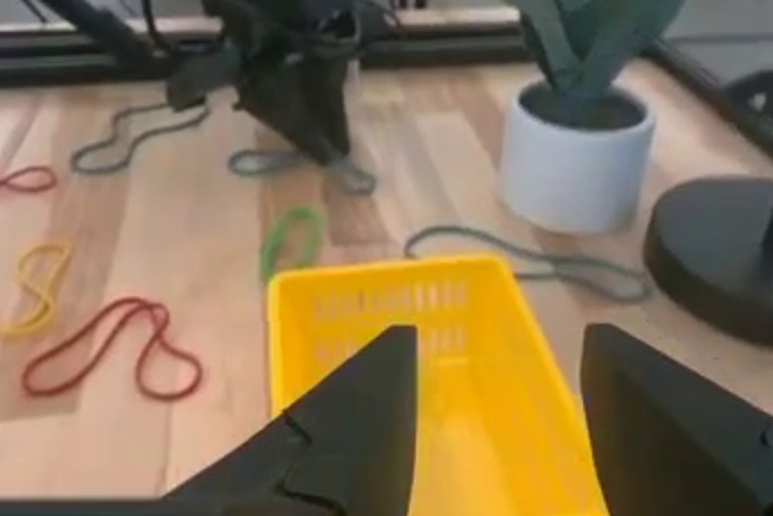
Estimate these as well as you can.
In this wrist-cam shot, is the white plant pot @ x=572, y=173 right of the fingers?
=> Yes.
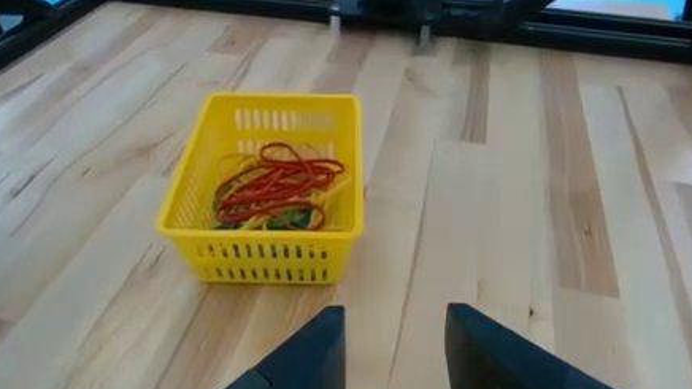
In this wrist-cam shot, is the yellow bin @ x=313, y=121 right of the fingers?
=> No.
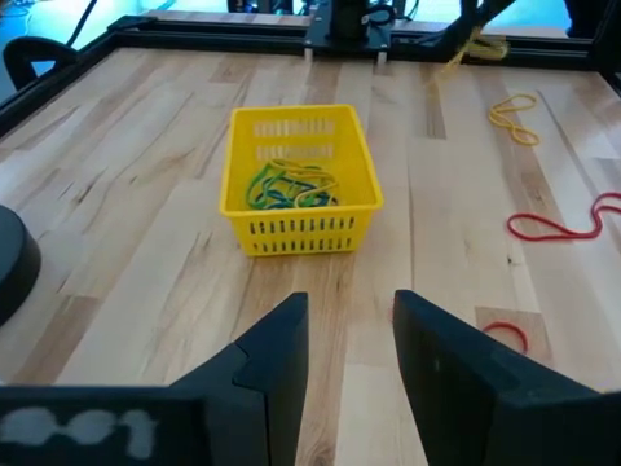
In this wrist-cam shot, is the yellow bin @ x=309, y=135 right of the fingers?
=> No.
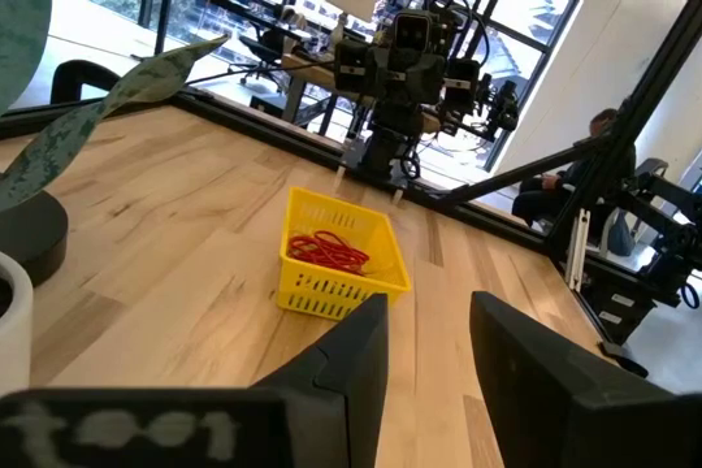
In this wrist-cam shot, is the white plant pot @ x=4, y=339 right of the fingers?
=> No.
